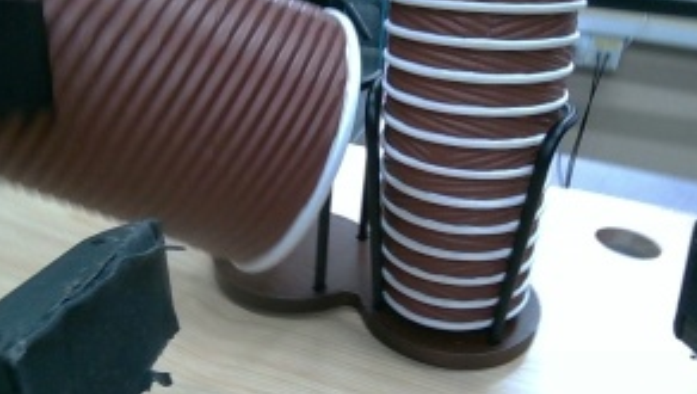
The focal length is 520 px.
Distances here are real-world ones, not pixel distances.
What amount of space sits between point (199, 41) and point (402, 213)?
14.9 centimetres

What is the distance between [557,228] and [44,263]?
366 millimetres

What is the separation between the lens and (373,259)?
27.4 cm

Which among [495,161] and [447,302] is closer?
[495,161]

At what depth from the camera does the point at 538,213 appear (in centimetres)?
24.9

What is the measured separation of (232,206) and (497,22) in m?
0.13

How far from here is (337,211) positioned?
0.41 metres

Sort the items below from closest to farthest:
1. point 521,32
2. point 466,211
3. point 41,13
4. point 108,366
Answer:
point 108,366 → point 41,13 → point 521,32 → point 466,211

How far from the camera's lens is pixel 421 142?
231mm

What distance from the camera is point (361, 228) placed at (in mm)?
351

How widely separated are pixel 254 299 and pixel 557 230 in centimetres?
24.6

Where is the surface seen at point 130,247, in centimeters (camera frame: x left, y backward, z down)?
(3.3, -8.0, 0.8)

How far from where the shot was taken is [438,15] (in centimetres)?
20.6

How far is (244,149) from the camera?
0.13 m

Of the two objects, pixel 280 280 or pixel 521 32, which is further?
pixel 280 280

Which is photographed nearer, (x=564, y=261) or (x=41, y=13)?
(x=41, y=13)

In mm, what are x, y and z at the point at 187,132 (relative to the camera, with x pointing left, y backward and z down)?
(38, -126, -15)

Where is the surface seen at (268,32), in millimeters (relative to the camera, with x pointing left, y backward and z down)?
(20, -135, -42)

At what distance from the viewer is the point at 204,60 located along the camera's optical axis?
12.5 centimetres

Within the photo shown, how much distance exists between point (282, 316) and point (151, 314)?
218 millimetres

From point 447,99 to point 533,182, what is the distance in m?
0.05

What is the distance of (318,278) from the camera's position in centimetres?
29.9

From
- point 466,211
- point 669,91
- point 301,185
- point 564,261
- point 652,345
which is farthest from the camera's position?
point 669,91
